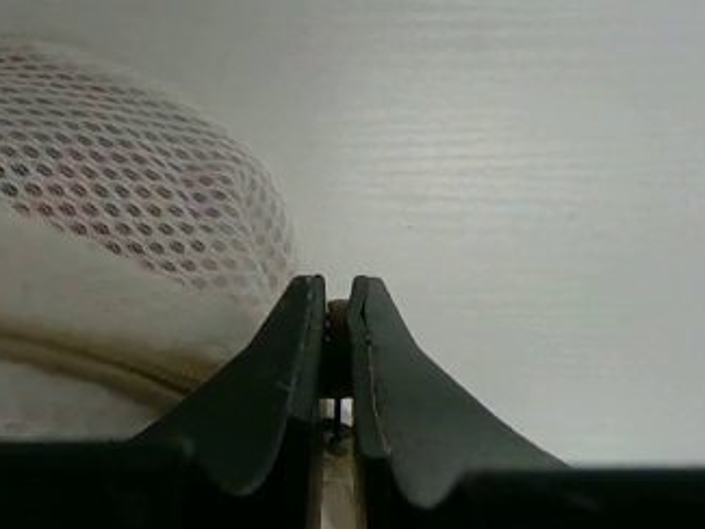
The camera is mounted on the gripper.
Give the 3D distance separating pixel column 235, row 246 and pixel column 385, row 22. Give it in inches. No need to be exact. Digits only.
3
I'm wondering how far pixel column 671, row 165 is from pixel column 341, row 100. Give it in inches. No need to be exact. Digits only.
4
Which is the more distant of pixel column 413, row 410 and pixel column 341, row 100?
pixel column 341, row 100
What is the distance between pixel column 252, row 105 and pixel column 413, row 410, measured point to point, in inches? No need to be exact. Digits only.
7
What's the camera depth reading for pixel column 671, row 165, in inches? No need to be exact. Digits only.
10
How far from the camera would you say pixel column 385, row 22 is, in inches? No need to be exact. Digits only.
9
